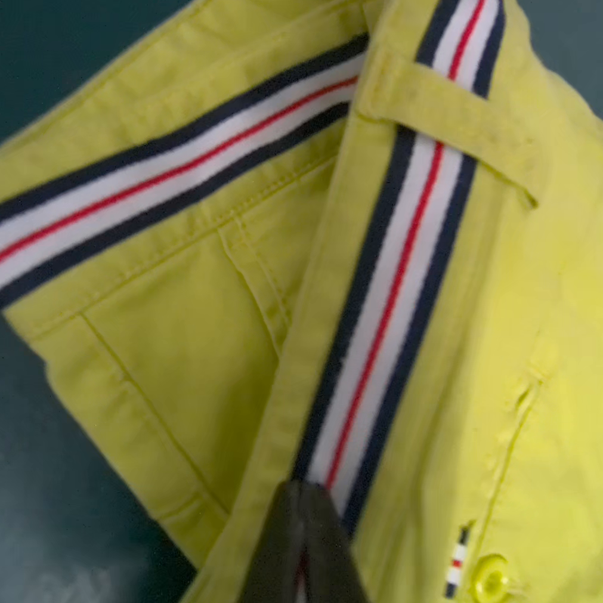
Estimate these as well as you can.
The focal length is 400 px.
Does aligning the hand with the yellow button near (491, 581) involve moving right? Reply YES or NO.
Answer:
YES
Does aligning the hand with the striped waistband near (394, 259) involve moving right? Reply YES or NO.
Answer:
YES
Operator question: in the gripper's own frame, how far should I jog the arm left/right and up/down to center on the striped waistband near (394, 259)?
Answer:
right by 2.3 centimeters, up by 4.6 centimeters
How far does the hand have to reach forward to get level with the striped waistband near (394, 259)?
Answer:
3.4 centimeters
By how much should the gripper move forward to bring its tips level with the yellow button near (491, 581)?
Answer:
1.3 centimeters
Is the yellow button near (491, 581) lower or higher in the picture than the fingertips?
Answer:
lower
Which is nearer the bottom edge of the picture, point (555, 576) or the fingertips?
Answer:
point (555, 576)
